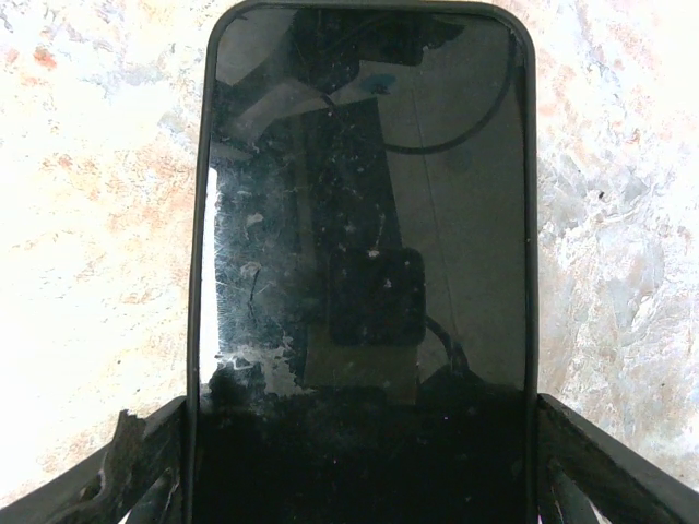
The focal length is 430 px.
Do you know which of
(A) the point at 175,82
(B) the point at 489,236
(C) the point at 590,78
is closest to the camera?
(B) the point at 489,236

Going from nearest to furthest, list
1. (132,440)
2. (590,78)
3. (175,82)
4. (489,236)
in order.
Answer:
(132,440), (489,236), (175,82), (590,78)

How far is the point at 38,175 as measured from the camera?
10.8 cm

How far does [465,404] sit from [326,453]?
31mm

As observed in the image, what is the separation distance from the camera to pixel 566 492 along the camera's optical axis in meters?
0.081

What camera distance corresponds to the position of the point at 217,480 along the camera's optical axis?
0.086 metres

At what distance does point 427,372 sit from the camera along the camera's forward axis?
9.0cm

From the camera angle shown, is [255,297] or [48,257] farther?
[48,257]

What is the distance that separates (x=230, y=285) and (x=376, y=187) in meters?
0.037

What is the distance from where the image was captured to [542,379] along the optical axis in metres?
0.149

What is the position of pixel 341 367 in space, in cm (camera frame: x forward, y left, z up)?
(8.9, 0.3, -2.2)

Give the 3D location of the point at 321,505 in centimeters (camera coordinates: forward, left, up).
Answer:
(8.7, 0.7, -5.0)

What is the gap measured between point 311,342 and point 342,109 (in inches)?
1.96

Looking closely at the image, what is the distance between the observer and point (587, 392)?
0.154 metres

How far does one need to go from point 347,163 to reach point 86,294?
78 mm

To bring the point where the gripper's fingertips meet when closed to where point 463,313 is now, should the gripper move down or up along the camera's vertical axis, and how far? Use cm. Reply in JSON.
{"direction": "up", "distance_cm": 2.4}

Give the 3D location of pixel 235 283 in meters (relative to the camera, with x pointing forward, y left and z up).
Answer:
(0.089, 0.025, -0.004)

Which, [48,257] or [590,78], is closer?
[48,257]

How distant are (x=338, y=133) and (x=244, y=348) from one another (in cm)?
4.9

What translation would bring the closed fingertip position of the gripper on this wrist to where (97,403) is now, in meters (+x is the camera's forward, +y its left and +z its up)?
(0.018, 0.070, -0.003)

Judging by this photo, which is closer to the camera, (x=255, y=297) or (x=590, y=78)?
(x=255, y=297)

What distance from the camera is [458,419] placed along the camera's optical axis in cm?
8.9

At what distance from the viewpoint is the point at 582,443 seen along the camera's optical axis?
0.233 feet

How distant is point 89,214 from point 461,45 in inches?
3.99

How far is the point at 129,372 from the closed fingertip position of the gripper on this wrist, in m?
0.066

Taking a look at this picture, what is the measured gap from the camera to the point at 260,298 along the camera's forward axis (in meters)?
0.089

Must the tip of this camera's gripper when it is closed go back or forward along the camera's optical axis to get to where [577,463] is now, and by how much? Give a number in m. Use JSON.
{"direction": "back", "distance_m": 0.022}
